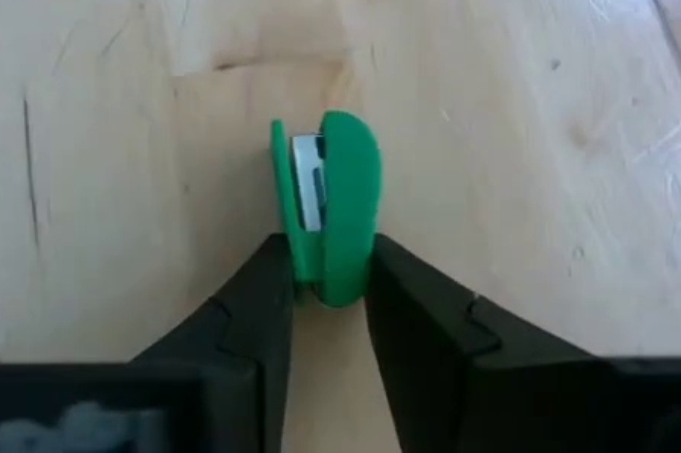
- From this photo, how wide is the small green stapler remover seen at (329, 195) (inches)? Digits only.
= 0.7
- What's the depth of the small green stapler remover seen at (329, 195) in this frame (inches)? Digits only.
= 3.8
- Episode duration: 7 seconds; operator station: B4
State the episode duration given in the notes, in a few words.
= 7 seconds
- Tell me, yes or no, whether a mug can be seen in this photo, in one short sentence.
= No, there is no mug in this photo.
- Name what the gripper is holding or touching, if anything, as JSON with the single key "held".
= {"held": "small green plastic object with a metal part"}
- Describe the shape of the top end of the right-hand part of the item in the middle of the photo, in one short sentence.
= Its top end is smoothly rounded.
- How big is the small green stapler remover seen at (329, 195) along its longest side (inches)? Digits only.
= 1.5
